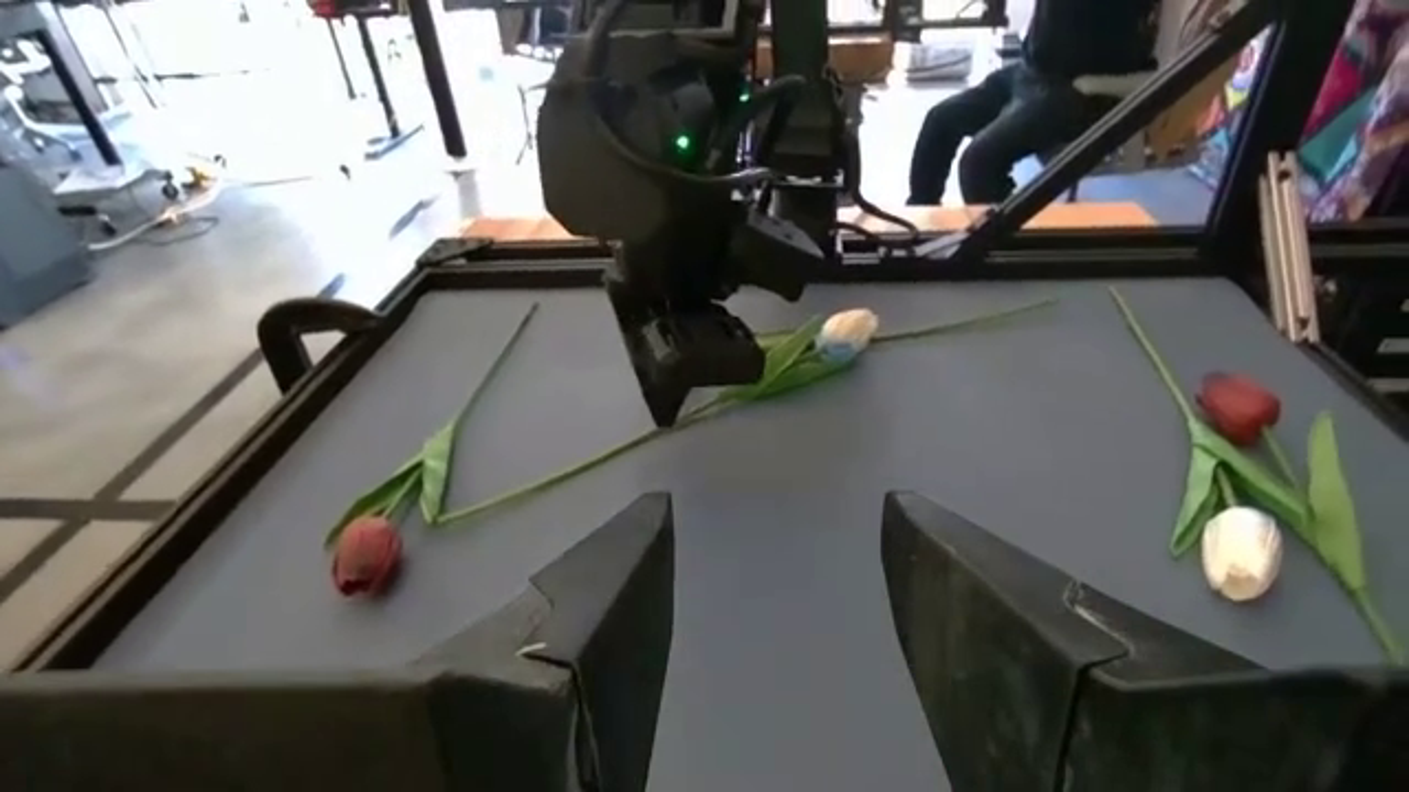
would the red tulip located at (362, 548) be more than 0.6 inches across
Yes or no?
yes
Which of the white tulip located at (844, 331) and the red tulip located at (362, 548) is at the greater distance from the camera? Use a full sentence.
From the camera's viewpoint, the farther of the white tulip located at (844, 331) and the red tulip located at (362, 548) is the white tulip.
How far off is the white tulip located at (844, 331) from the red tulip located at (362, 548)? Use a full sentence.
The actual distance between the red tulip located at (362, 548) and the white tulip located at (844, 331) is close to 0.347 meters.
